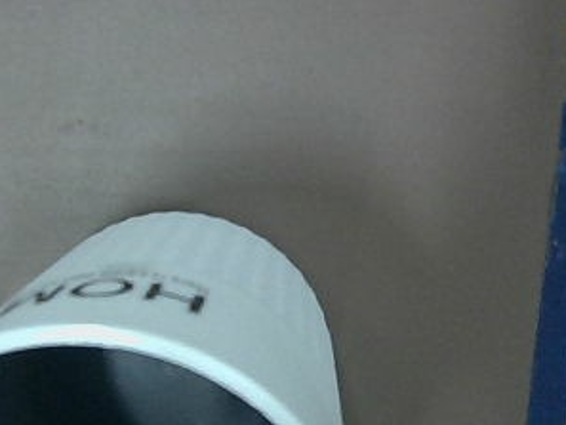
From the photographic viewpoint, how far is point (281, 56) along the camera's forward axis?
20.7cm

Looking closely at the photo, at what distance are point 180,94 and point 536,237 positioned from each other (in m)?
0.091

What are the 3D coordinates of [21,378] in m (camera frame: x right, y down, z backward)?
(-0.062, 0.039, -0.206)

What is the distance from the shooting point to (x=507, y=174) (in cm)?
21.1

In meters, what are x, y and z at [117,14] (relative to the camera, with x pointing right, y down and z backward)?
(-0.038, -0.045, -0.206)

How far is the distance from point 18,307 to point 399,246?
102mm

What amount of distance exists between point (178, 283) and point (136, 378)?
0.078 metres

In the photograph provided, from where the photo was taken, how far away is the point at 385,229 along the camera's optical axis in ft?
0.703

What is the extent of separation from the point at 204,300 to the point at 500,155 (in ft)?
0.302

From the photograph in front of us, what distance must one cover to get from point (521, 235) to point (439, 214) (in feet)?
0.066

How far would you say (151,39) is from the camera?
207 mm

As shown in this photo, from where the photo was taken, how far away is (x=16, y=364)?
0.203 meters

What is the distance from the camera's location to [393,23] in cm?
20.5

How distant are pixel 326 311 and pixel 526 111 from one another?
6.6cm

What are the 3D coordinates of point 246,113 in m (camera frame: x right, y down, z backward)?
(-0.009, -0.023, -0.209)

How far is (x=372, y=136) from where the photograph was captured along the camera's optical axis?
0.688ft

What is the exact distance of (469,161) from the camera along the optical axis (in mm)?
210

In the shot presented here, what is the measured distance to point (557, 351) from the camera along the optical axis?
0.719 feet
